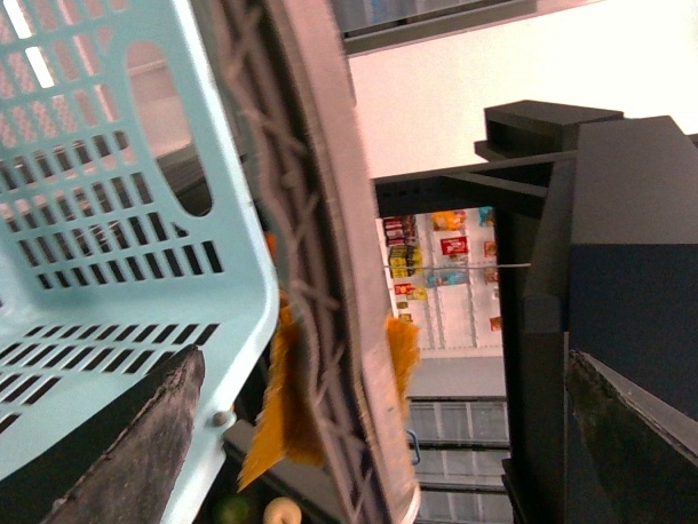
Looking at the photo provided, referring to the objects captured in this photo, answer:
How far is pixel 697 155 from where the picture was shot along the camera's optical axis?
16.81 inches

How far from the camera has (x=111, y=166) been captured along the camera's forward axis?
0.985ft

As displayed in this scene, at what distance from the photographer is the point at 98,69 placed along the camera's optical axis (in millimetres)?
278

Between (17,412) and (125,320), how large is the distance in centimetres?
9.0

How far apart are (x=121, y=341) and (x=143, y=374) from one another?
0.05m

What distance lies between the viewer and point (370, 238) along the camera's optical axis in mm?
104

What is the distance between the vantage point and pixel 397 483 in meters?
0.13

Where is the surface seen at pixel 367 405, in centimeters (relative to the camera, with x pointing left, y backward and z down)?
(-0.5, -11.5, 3.6)

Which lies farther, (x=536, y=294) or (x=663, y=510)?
(x=536, y=294)

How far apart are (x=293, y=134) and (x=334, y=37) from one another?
0.86 inches

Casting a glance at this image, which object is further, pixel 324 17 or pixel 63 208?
pixel 63 208

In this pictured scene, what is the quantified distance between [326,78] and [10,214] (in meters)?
0.33

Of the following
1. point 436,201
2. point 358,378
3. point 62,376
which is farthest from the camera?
point 436,201

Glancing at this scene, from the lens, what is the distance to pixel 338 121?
0.297 feet

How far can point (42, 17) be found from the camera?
0.27 meters

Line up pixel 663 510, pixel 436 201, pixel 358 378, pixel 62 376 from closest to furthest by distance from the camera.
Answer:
1. pixel 663 510
2. pixel 358 378
3. pixel 62 376
4. pixel 436 201

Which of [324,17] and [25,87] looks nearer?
[324,17]

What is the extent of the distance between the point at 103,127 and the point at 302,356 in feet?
0.85

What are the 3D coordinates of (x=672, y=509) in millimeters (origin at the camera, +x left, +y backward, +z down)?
(-52, -73, 40)

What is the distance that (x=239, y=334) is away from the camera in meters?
0.29

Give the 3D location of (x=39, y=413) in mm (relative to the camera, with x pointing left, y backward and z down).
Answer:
(173, -250, 85)

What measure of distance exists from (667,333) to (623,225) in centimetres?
7.6

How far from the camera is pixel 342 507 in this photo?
0.12 m
